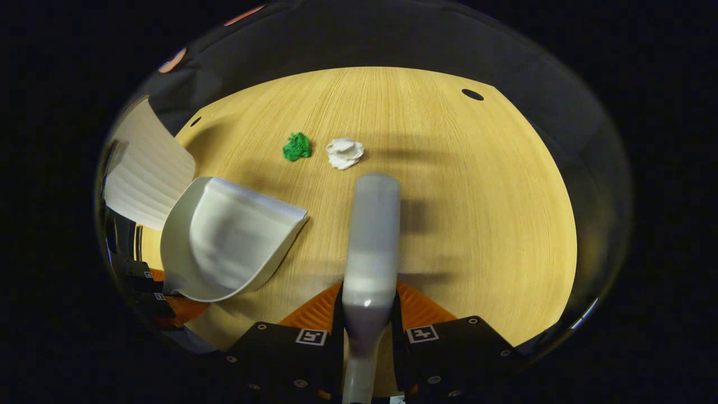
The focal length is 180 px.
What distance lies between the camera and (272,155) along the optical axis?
244mm

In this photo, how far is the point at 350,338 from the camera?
110 millimetres

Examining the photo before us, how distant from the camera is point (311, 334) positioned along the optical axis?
67 mm

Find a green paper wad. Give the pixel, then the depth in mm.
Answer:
(296,146), 216 mm

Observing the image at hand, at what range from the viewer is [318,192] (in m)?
0.208

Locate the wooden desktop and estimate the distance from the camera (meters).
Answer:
(477, 196), 0.195 meters

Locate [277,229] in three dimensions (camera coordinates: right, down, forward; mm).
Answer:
(-94, 29, 188)

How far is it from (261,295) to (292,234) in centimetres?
9.5

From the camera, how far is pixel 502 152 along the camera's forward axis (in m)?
0.215

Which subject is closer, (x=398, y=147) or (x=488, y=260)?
(x=488, y=260)

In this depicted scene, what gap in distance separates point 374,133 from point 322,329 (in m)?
0.266

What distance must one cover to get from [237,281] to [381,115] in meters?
0.346

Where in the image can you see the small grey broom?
(373, 235)

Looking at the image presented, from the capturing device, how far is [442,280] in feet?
0.522

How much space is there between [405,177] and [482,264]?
0.151 meters

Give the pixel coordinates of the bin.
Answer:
[147,168]

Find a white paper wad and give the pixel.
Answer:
(344, 152)

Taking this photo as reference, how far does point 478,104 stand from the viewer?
26.8cm

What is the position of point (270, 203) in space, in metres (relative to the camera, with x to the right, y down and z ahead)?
(-0.108, -0.004, 0.196)

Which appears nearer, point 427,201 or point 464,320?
point 464,320

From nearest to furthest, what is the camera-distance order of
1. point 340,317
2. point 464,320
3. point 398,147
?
1. point 464,320
2. point 340,317
3. point 398,147

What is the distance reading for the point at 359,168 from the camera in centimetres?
21.8
